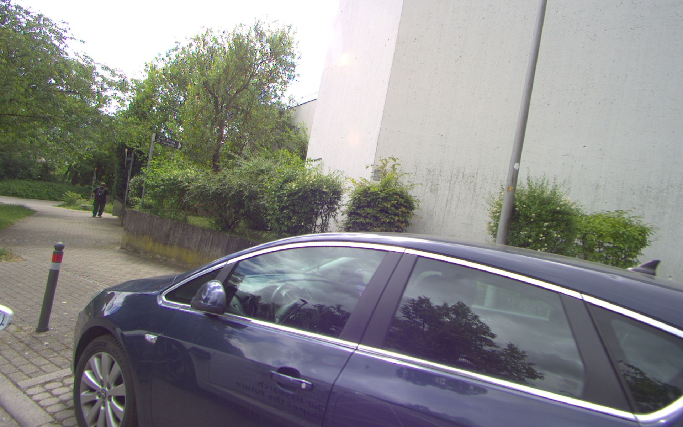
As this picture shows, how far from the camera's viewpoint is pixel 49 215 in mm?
15995

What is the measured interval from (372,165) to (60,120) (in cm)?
907

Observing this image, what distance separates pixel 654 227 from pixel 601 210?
0.67 metres

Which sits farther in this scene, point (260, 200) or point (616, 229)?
point (260, 200)

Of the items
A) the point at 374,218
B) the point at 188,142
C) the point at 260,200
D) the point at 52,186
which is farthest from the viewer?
the point at 52,186

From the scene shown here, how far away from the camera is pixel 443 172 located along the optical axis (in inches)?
257

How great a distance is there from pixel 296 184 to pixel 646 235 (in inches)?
202

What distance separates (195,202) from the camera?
7.88 meters

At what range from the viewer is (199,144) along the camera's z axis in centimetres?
1141

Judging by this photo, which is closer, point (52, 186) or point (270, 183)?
point (270, 183)

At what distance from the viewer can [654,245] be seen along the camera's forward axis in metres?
4.60

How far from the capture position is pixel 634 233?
4428 millimetres

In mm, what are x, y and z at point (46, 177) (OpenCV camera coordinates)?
(-24594, -3672, 29078)

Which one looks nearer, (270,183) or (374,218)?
(374,218)

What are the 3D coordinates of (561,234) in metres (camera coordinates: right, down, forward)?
(2.88, 0.14, 4.63)

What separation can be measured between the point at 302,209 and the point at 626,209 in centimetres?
513

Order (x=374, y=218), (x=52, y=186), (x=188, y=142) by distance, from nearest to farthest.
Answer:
(x=374, y=218) < (x=188, y=142) < (x=52, y=186)

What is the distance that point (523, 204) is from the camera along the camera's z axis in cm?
461

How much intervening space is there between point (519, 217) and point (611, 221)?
121 cm

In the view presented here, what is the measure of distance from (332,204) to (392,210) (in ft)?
4.34

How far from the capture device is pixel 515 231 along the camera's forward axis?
4784 millimetres

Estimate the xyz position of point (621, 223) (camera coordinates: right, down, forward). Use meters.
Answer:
(3.60, 0.00, 4.54)

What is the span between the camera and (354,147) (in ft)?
25.4
